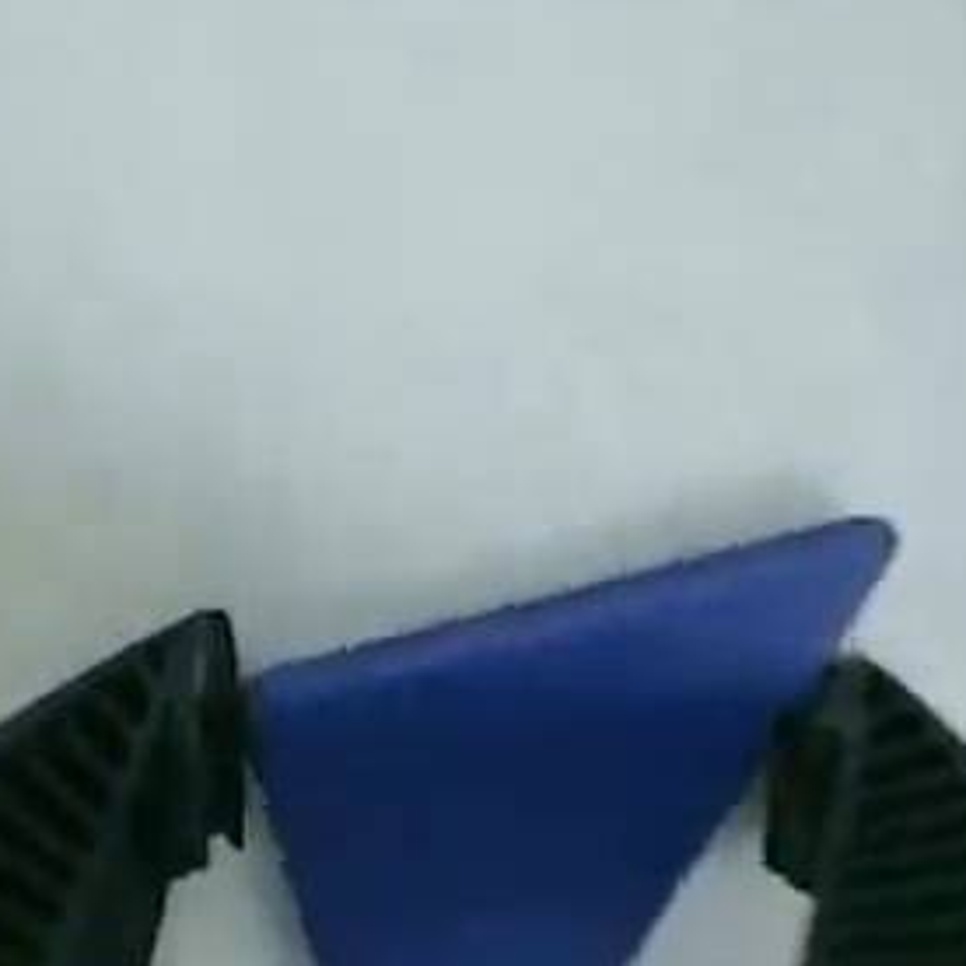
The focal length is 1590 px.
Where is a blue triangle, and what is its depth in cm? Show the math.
Pixel: (495, 789)
Edges: (301, 663), (668, 901)
Size in the image = √((668 - 301)² + (901 - 663)²) = 437 px
Actual size ≈ 3.3 cm
Depth = focal length × actual size / size in the image = 1590 × 3.3 / 437 = 12.0 cm
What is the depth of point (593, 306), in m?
0.124
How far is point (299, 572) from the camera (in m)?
0.126
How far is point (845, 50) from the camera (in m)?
0.119
